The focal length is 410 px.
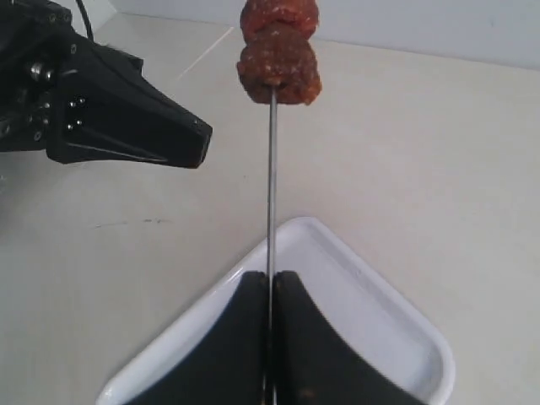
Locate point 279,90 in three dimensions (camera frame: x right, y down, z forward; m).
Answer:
(0.003, -0.026, 0.113)

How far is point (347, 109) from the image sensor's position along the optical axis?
47.5cm

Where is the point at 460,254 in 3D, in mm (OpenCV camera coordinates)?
(132, 47, 288)

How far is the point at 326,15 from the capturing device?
57.5 centimetres

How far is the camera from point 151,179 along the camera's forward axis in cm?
63.0

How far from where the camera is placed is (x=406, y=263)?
30.5cm

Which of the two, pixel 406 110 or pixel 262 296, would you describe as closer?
pixel 262 296

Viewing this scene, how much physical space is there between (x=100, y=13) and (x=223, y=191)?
1313 mm

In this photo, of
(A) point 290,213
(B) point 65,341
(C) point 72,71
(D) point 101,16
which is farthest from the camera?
(D) point 101,16

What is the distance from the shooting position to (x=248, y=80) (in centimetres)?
11.3

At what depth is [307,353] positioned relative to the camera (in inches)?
2.99

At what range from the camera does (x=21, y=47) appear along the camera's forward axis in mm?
185

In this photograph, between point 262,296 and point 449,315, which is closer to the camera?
point 262,296

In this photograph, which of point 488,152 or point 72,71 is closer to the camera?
point 72,71

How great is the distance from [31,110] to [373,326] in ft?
0.794

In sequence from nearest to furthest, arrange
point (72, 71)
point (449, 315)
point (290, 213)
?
point (72, 71) → point (449, 315) → point (290, 213)

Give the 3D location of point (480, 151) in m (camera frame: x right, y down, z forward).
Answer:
(0.170, -0.028, 0.337)

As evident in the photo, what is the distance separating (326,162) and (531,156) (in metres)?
0.182

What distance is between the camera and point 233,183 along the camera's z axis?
0.502 metres

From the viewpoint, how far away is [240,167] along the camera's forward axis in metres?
0.518

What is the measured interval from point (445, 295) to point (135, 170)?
534 mm

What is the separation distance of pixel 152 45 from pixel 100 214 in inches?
26.29

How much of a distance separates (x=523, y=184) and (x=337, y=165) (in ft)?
0.543
